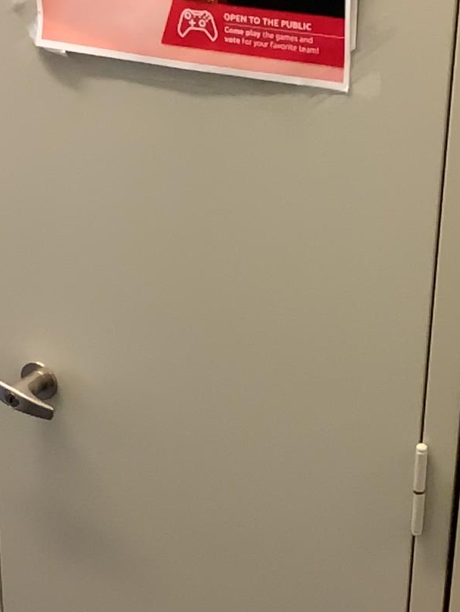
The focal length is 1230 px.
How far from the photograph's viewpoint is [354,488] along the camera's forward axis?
1.12 m

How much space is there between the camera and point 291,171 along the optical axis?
103 cm

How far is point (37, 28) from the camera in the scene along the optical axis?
1.08 metres

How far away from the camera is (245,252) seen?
1.08 metres

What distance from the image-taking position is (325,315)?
3.49ft

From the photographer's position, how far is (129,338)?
1178 millimetres

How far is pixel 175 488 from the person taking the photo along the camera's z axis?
4.01 feet

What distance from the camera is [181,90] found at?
1.04 meters

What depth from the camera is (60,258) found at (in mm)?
1181
